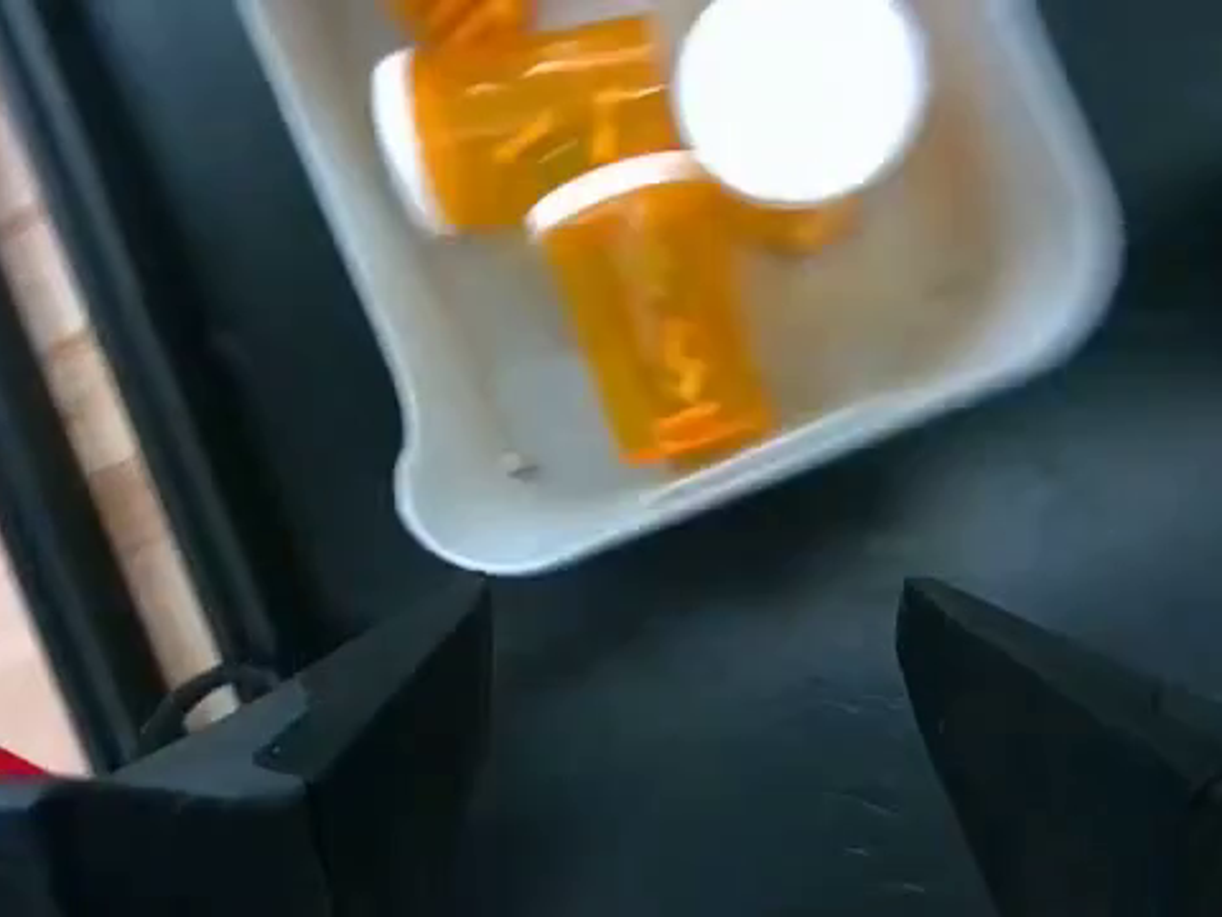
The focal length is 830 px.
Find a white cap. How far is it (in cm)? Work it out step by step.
Position in the image: (803, 72)
Endpoints: (675, 103), (925, 103)
Span in pixels = 925 - 675 = 250 px
Real span ~ 4.9 cm
Depth = focal length * real span / span in pixels = 830 * 4.9 / 250 = 16.3 cm
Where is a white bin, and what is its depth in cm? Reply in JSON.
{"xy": [915, 319], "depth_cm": 22.1}
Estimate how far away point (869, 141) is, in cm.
16.1
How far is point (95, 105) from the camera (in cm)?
25.1
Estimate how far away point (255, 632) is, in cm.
24.3
